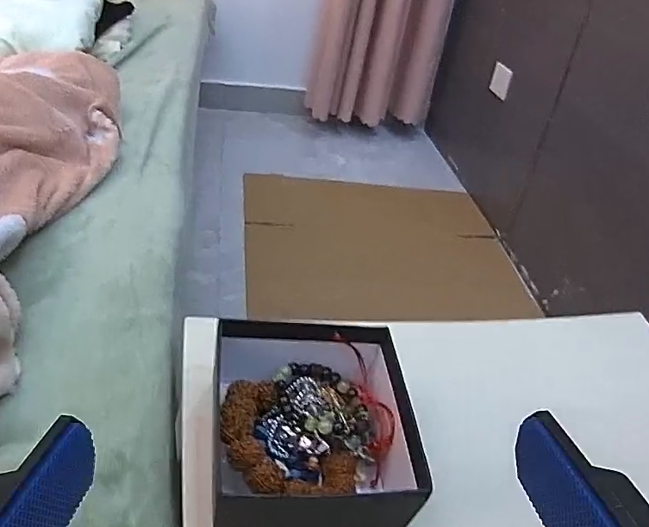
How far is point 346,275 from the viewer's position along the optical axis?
1.196 m

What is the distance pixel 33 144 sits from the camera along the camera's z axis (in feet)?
1.528

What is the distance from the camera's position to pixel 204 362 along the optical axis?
1.159ft

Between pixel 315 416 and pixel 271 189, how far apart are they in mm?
1184

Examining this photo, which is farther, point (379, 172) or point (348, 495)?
point (379, 172)

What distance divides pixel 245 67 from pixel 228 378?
1.614 m

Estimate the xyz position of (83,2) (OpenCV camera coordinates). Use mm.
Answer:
(-394, -435, 734)

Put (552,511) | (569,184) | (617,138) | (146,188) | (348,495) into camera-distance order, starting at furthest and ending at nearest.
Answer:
(569,184) > (617,138) > (146,188) > (348,495) > (552,511)

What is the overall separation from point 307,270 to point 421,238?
13.91 inches

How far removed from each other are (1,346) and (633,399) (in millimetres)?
496

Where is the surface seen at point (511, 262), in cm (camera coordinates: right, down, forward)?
(50.0, -0.5, 135.8)

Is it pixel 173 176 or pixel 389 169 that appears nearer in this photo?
pixel 173 176

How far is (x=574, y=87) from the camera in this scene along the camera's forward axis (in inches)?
43.15

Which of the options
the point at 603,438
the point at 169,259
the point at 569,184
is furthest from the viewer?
the point at 569,184

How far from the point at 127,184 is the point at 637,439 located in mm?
538

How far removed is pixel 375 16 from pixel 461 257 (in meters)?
0.829

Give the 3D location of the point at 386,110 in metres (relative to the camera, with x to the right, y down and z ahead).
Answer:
(0.237, -0.577, 1.938)

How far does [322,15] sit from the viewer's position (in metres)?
1.557

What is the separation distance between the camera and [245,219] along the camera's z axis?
1.305 metres

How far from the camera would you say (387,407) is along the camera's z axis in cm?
30.6

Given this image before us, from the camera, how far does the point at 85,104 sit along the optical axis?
54.6 cm

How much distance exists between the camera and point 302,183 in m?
1.483

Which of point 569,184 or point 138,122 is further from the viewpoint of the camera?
point 569,184
